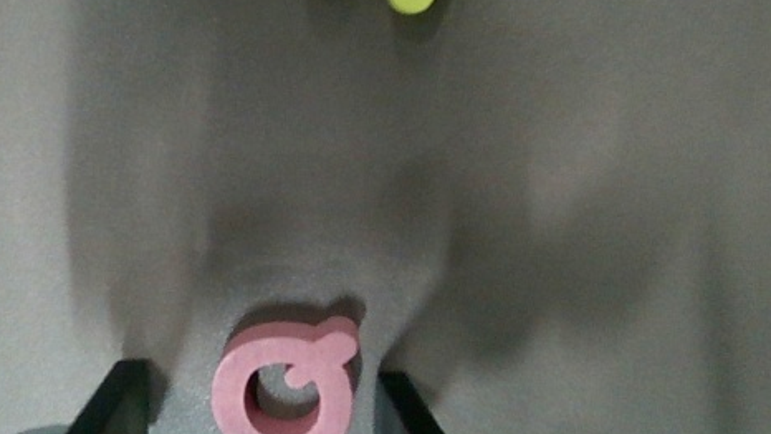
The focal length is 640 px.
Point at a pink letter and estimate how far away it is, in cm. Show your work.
Position in the image: (313, 353)
Endpoints: (212, 390), (351, 390)
Size in the image = 351 - 212 = 139 px
Real size: about 3.2 cm
Distance = focal length * real size / size in the image = 640 * 3.2 / 139 = 14.7 cm
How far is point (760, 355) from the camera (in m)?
0.138
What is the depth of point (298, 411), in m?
0.152
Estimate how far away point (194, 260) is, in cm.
14.7
